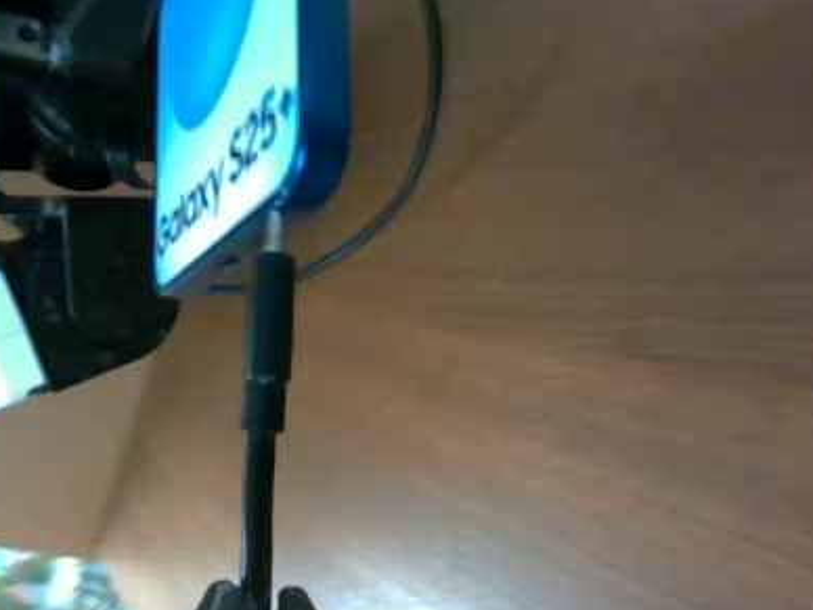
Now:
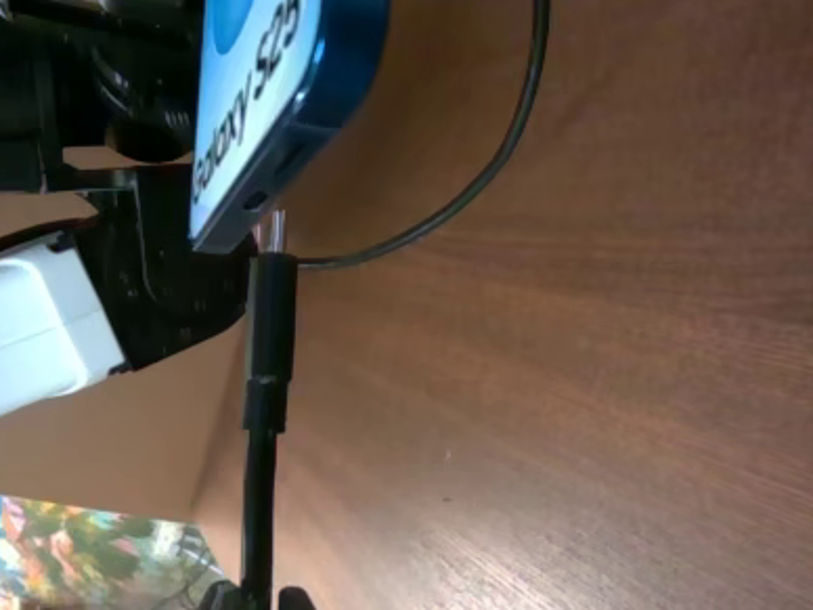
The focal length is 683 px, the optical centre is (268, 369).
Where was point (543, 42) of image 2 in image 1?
[432, 110]
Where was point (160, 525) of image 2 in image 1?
[57, 570]
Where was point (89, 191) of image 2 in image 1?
[15, 216]
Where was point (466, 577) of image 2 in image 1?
[362, 596]
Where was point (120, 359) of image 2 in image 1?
[41, 380]
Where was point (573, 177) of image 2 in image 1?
[456, 229]
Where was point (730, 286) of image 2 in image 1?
[583, 326]
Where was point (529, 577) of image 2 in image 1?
[418, 592]
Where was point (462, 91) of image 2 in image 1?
[361, 148]
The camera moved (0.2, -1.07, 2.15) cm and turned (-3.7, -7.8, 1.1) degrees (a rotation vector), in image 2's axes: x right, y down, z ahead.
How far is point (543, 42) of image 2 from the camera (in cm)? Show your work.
Same point in image 1: (432, 110)
Lens distortion: small
With the camera's turn undone = (432, 110) rotated by (3.7, 7.8, -1.1) degrees = (535, 41)
Parallax in x = 535 − 543 = -8 px, too small to triangulate
Depth by eye ≈ 45.3 cm
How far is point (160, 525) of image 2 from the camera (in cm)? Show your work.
Same point in image 1: (57, 570)
Lens distortion: small
With the camera's turn undone = (57, 570) rotated by (3.7, 7.8, -1.1) degrees = (161, 520)
Parallax in y = 520 − 525 = -5 px, too small to triangulate
Depth by eye ≈ 253.0 cm
